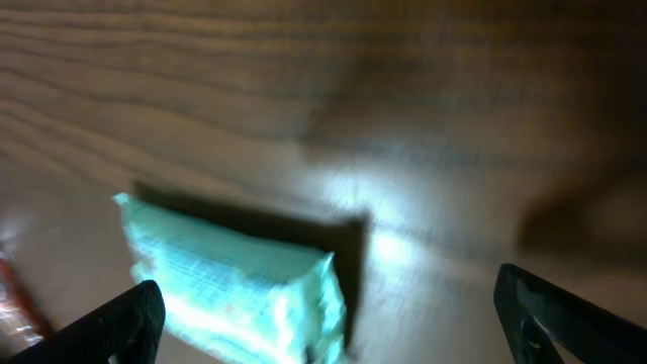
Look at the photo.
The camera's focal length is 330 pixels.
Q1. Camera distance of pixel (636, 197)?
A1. 9.1 centimeters

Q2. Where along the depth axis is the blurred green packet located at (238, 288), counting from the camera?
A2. 12.7 centimeters

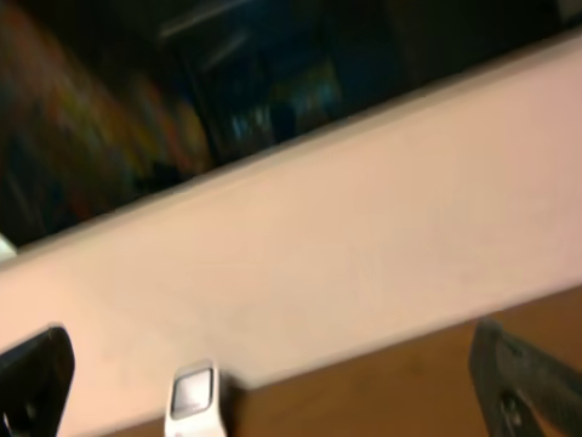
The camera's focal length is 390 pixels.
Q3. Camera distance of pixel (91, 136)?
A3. 66.3 centimeters

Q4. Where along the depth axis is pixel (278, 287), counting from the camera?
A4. 67.2 centimeters

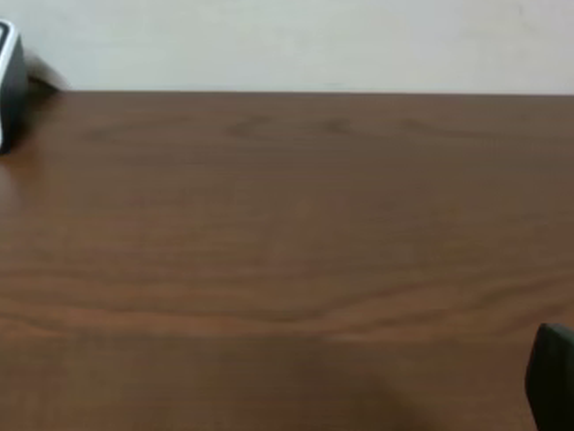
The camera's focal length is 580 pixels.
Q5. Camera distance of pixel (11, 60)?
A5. 47.3 centimeters

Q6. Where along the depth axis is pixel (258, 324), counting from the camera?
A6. 33.1 centimeters

